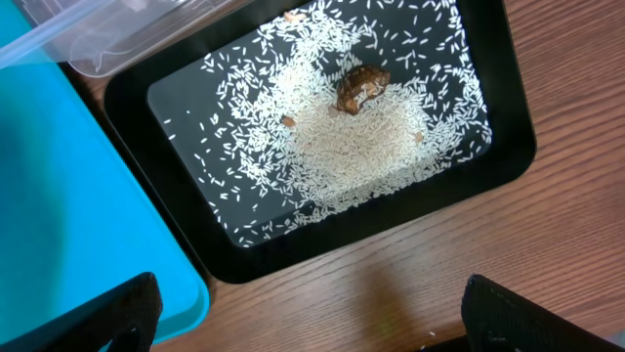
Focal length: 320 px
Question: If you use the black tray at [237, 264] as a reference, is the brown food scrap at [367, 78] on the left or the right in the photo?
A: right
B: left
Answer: A

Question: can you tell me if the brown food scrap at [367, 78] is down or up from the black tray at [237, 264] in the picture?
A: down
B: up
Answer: B

